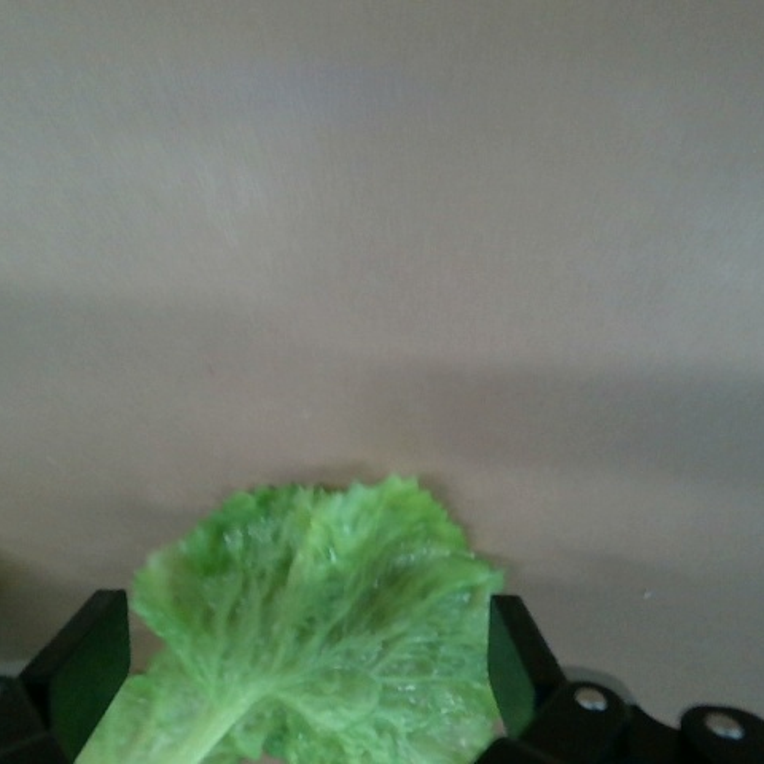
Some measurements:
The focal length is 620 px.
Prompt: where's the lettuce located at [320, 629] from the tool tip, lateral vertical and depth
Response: right by 0 mm / down by 22 mm / forward by 30 mm

